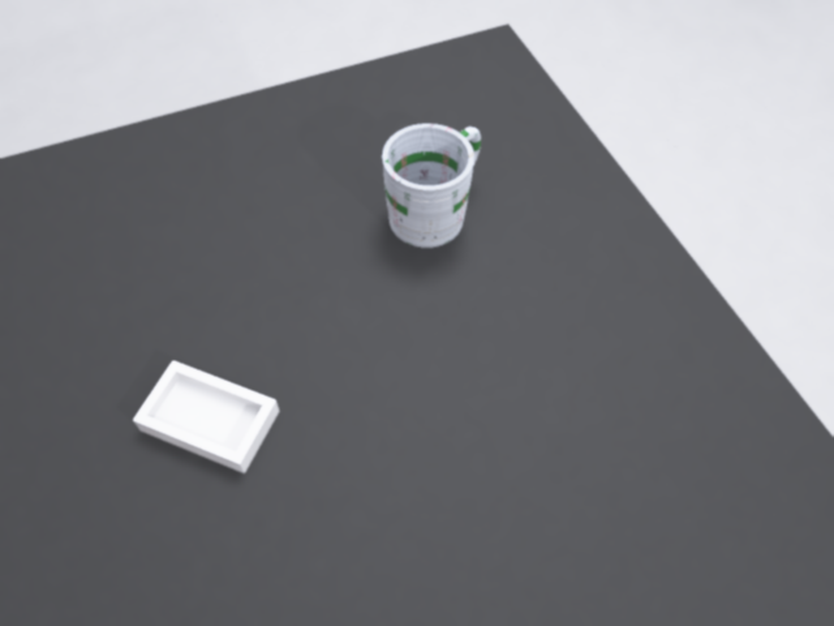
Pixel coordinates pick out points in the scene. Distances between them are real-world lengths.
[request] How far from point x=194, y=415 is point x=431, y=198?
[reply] Around 24 centimetres.
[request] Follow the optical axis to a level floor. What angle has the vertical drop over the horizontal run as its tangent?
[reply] Around 57°.
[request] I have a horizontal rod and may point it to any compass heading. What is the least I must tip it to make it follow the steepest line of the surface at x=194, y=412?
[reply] Around 0°.
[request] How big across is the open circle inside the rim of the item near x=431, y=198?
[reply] Around 6 centimetres.
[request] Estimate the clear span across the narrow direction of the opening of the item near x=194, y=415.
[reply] Around 4 centimetres.
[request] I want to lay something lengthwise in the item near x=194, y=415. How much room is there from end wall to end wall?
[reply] Around 7 centimetres.
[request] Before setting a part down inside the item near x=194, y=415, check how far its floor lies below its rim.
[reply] Around 1 centimetre.
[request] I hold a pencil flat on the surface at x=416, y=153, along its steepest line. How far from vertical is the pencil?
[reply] Around 3°.
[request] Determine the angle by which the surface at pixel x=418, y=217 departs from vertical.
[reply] Around 3°.
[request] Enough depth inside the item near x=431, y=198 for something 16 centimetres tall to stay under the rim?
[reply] Nope.
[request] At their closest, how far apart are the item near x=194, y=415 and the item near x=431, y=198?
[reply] Around 18 centimetres.
